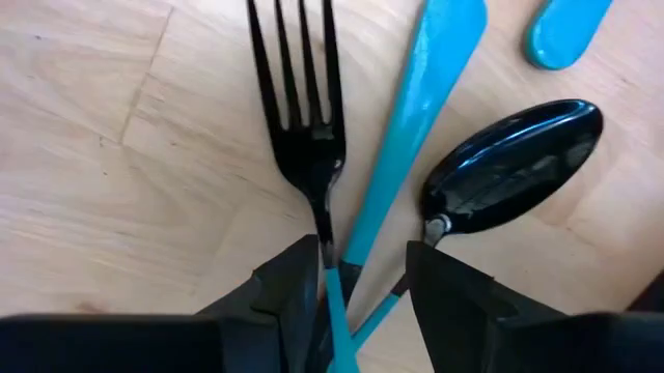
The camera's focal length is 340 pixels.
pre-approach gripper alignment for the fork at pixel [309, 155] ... Left: 0.7 in, up: 1.0 in.
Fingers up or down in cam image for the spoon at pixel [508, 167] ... Up.
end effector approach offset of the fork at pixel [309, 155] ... 0.7 in.
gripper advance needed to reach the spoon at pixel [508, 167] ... 0.5 in.
